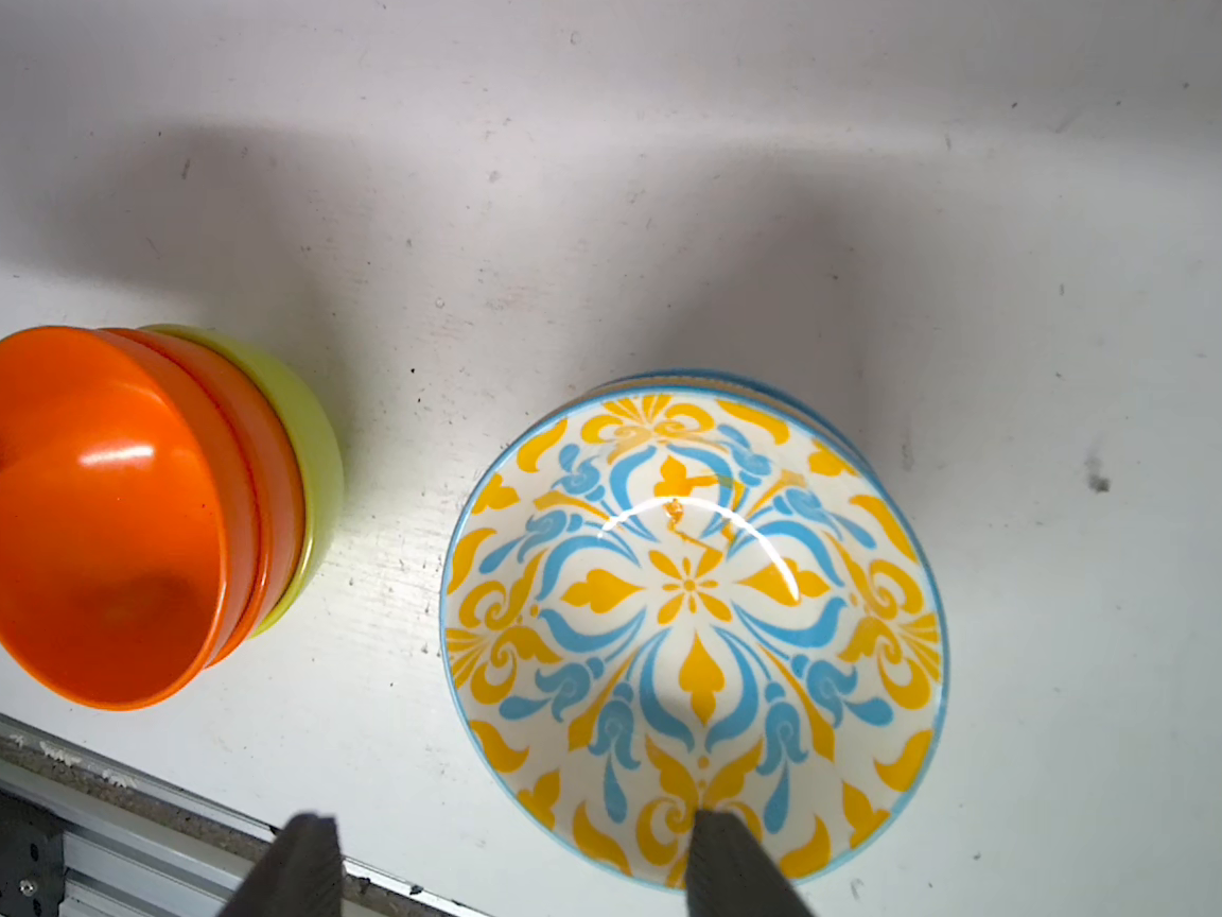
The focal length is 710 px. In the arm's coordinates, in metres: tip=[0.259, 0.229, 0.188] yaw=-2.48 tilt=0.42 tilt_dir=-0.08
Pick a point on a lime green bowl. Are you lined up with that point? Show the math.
Lime green bowl: at (313, 432)
Going straight down, the gripper lands at: (649, 546)
Gap right in the image ≈ -0.127 m
Gap up in the image ≈ 0.023 m
Image right, in the arm's axes = (cos(yaw), sin(yaw)) = (cos(-2.48), sin(-2.48)) = (-0.789, -0.614)
Image up, in the arm's axes = (-sin(yaw), cos(yaw)) = (0.614, -0.789)
Move = gap right × image right + gap up × image up = -0.127 × (-0.789, -0.614) + 0.023 × (0.614, -0.789) = (0.114, 0.060) m
Goal = tip + move = (0.259, 0.229) + (0.114, 0.060) = (0.373, 0.289) m
Length of the move = √(0.114² + 0.060²) = 0.129 m
Lined up (within 0.02 m)? 0.129 ≥ 0.02, so no
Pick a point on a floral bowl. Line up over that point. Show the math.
Floral bowl: at (691, 621)
Going straight down, the gripper lands at: (649, 546)
Gap right in the image ≈ 0.014 m
Gap up in the image ≈ -0.021 m
Image right, in the arm's axes = (cos(yaw), sin(yaw)) = (cos(-2.48), sin(-2.48)) = (-0.789, -0.614)
Image up, in the arm's axes = (-sin(yaw), cos(yaw)) = (0.614, -0.789)
Move = gap right × image right + gap up × image up = 0.014 × (-0.789, -0.614) + (-0.021) × (0.614, -0.789) = (-0.024, 0.008) m
Goal = tip + move = (0.259, 0.229) + (-0.024, 0.008) = (0.235, 0.237) m
Length of the move = √((-0.024)² + 0.008²) = 0.025 m
Lined up before moving (within 0.02 m)? 0.025 ≥ 0.02, so no
